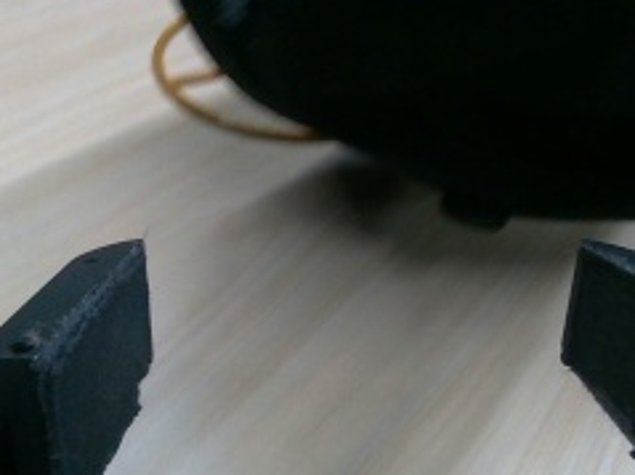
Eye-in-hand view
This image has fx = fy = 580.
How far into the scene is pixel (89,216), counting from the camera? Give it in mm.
248 millimeters
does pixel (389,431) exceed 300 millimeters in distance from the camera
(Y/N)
N
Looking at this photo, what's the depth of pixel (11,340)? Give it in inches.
2.6 inches
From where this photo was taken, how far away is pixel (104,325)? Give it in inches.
3.1 inches
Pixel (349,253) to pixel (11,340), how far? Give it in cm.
19.2 centimeters
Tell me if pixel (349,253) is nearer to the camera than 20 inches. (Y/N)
Y
